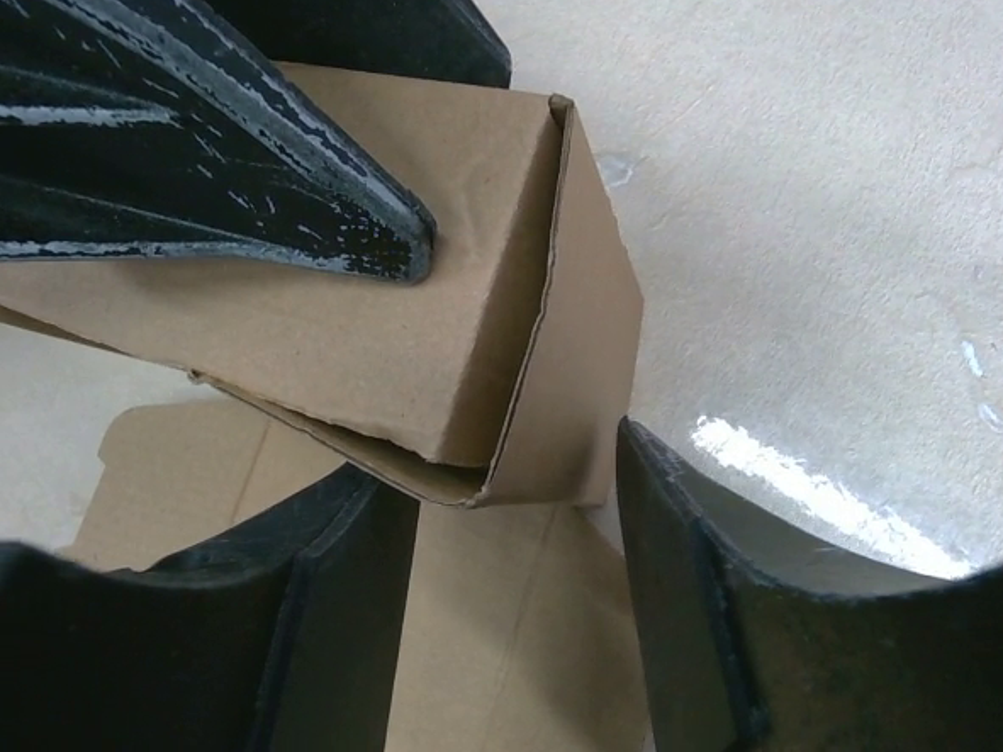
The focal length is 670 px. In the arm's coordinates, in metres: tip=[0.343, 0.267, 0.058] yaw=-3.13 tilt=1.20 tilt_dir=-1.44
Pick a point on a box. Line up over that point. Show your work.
Box: pixel (472, 386)
Where the gripper would land: (516, 435)
Error right in the picture ≈ 0.010 m (as if seen from straight overhead; perspective puts the point's pixel left of the landing spot)
Error up in the picture ≈ -0.003 m
Picture right, in the arm's axes = (cos(yaw), sin(yaw)) = (cos(-3.13), sin(-3.13)) = (-1.000, -0.012)
Picture up, in the arm's axes = (-sin(yaw), cos(yaw)) = (0.012, -1.000)
Move = error right × picture right + error up × picture up = 0.010 × (-1.000, -0.012) + (-0.003) × (0.012, -1.000) = (-0.010, 0.003) m
Goal = tip + move = (0.343, 0.267) + (-0.010, 0.003) = (0.333, 0.270) m
Length of the move = √((-0.010)² + 0.003²) = 0.010 m
Lined up already (within 0.02 m)? 0.010 < 0.02, so yes
